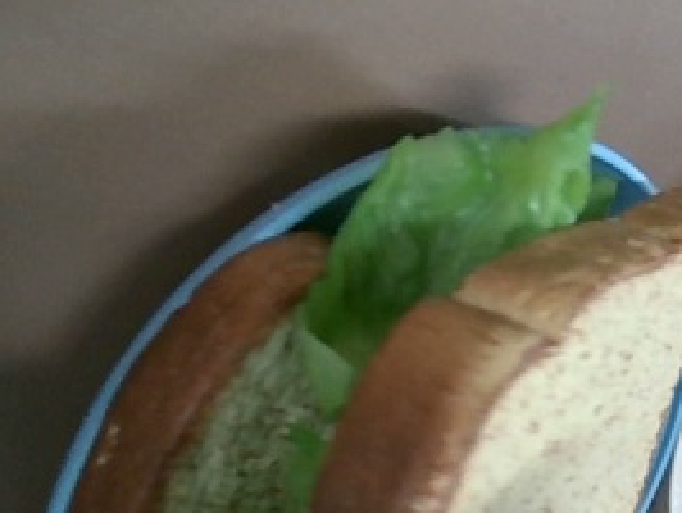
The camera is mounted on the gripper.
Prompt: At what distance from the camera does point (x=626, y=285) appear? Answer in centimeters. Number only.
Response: 17.0

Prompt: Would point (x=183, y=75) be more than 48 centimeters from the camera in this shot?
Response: no

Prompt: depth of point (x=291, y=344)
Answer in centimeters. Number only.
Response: 18.6

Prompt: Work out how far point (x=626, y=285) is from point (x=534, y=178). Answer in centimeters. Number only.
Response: 3.2

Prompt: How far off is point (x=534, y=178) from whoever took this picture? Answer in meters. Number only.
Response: 0.190

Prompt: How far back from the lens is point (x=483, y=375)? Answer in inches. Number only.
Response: 5.8

